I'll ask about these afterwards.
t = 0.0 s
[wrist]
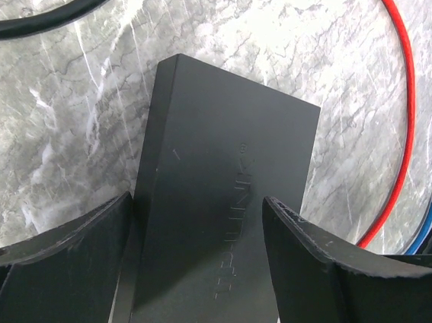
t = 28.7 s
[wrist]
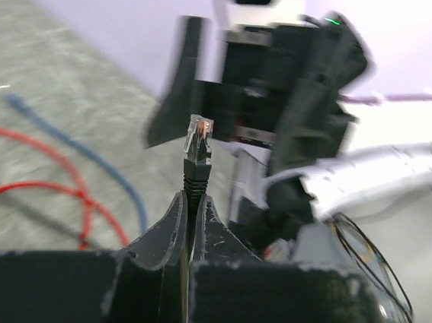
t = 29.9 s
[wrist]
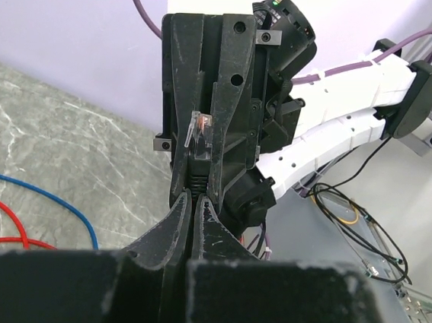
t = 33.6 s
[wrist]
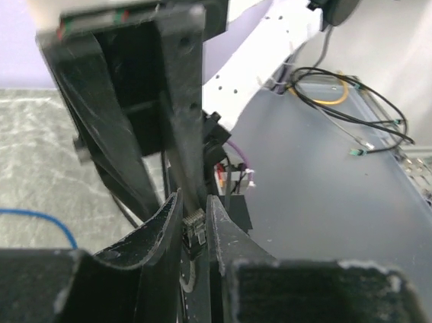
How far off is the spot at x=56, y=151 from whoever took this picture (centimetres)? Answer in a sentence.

Relative to the camera, the spot at x=56, y=151 sits at a depth of 50.9 centimetres.

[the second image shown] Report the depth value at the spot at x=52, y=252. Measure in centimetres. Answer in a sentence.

The z-distance from the camera to the spot at x=52, y=252 is 3.4 centimetres.

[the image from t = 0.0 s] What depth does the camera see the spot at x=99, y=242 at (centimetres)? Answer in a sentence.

Relative to the camera, the spot at x=99, y=242 sits at a depth of 10.6 centimetres.

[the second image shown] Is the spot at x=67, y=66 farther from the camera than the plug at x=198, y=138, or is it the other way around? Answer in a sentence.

In terms of distance to the camera, between the spot at x=67, y=66 and the plug at x=198, y=138 the larger belongs to the spot at x=67, y=66.

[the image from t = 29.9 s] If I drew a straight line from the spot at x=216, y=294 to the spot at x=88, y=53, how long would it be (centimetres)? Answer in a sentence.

Measured in 3D, the distance from the spot at x=216, y=294 to the spot at x=88, y=53 is 71.1 centimetres.

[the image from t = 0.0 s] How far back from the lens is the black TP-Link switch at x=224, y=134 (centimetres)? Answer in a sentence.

The picture puts the black TP-Link switch at x=224, y=134 at a depth of 14.9 centimetres.

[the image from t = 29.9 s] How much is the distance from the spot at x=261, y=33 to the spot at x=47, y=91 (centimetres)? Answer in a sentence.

The spot at x=261, y=33 and the spot at x=47, y=91 sit about 56.5 centimetres from each other.

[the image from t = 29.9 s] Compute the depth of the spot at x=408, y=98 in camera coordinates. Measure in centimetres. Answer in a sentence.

Seen from the camera, the spot at x=408, y=98 lies at a depth of 40.6 centimetres.

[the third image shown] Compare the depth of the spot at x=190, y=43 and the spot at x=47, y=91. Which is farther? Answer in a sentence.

Depth comparison of the spot at x=190, y=43 and the spot at x=47, y=91: the farther is the spot at x=47, y=91.

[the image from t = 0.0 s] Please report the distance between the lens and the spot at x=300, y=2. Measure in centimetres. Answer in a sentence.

Measured from the camera, the spot at x=300, y=2 is 20.1 centimetres away.

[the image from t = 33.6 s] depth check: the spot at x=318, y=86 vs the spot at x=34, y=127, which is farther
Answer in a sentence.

Comparing the spot at x=34, y=127 and the spot at x=318, y=86, the more distant object is the spot at x=318, y=86.

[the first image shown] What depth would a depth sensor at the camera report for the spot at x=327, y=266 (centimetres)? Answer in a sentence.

The spot at x=327, y=266 sits 6.8 centimetres from the camera.

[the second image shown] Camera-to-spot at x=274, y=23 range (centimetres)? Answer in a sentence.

The depth of the spot at x=274, y=23 is 24.8 centimetres.

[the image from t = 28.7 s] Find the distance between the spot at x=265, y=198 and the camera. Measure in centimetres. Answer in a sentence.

The distance from the camera to the spot at x=265, y=198 is 50.9 centimetres.

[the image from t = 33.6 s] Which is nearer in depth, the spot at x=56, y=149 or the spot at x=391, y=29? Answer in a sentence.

Of the spot at x=391, y=29 and the spot at x=56, y=149, the one nearer the lens is the spot at x=56, y=149.

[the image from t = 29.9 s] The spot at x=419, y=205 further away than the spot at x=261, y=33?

Yes.

